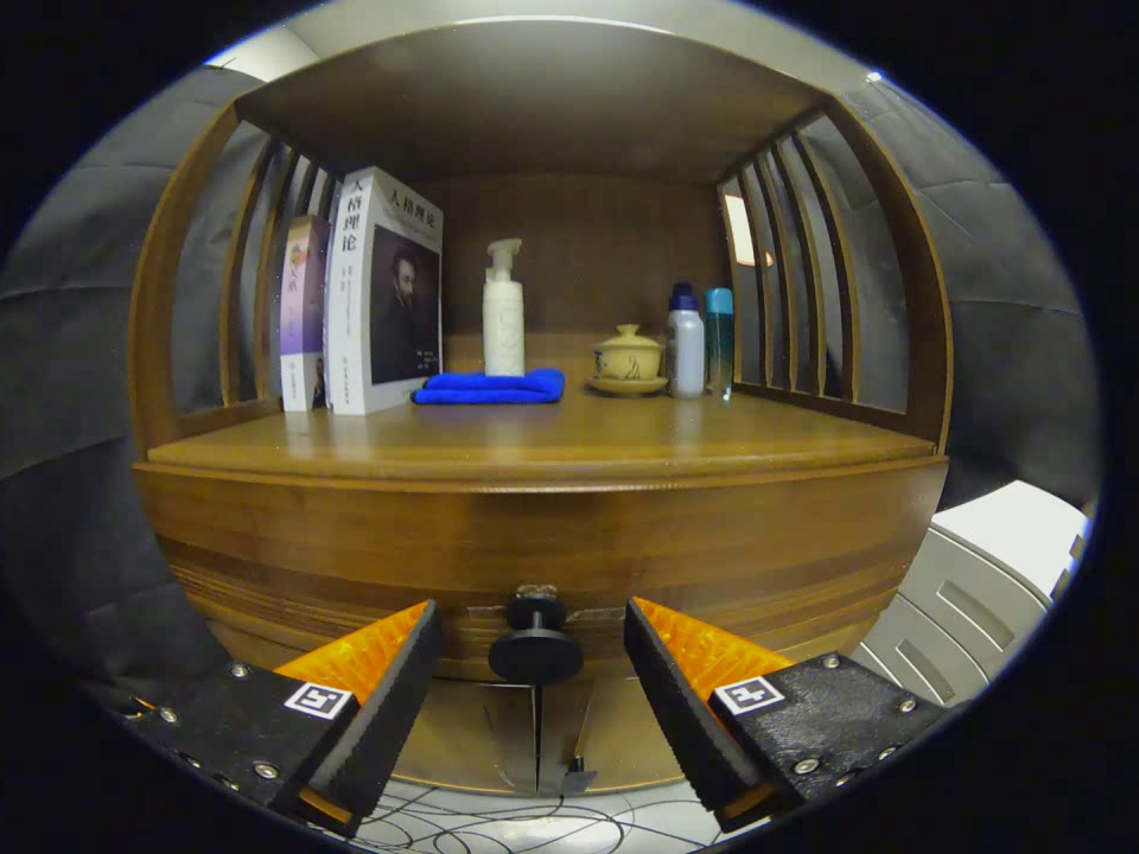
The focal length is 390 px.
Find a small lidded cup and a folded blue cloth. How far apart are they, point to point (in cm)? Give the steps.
Small lidded cup: pixel (628, 356), depth ≈ 35.0 cm
Folded blue cloth: pixel (491, 387), depth ≈ 33.3 cm
Gap across the image ≈ 13.1 cm
Depth gap = 35.0 − 33.3 = 1.7 cm
Distance = √(gap across the image² + depth gap²) = √(13.1² + 1.7²) = 13.2 cm
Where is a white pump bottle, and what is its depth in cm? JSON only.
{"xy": [503, 308], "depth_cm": 36.1}
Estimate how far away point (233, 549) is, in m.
0.16
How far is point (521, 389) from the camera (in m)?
0.33
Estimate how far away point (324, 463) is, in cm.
15.6
